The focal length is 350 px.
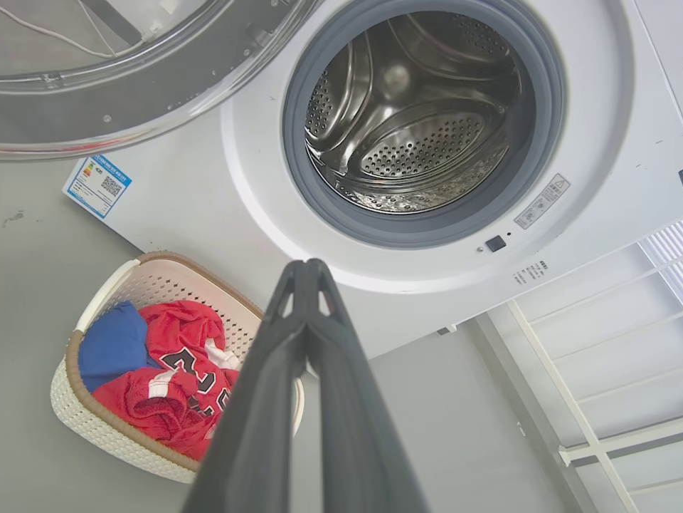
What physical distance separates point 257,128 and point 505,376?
1824 mm

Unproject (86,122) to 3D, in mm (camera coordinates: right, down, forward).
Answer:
(-194, -102, 245)

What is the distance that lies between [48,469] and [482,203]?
652mm

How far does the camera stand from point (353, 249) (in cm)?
55.9

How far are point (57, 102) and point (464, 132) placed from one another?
75.8cm

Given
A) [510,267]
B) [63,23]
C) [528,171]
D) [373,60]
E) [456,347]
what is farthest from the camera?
[456,347]

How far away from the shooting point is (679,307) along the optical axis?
1451 millimetres

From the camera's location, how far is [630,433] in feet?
4.956

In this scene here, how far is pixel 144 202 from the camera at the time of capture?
0.519m

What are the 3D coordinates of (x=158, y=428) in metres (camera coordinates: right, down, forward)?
(-0.223, 0.210, 0.409)

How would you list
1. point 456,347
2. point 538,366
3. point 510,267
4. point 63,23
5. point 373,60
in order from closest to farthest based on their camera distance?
point 63,23 → point 510,267 → point 373,60 → point 456,347 → point 538,366

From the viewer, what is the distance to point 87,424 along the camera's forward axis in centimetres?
35.5

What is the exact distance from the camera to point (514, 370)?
1.899 metres

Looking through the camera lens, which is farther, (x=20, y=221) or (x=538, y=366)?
(x=538, y=366)

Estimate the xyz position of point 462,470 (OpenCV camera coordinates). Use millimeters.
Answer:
(368, 652, 1078)

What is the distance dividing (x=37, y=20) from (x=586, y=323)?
2.079m

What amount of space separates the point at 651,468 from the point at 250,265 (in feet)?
6.237

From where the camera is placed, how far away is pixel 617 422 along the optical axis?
1.565m

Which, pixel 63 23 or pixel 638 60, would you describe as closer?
pixel 63 23

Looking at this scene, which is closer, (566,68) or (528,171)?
(566,68)

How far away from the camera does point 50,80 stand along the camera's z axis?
9.04 inches

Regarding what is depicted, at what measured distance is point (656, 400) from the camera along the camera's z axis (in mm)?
1475

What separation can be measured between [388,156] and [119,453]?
75.7 centimetres
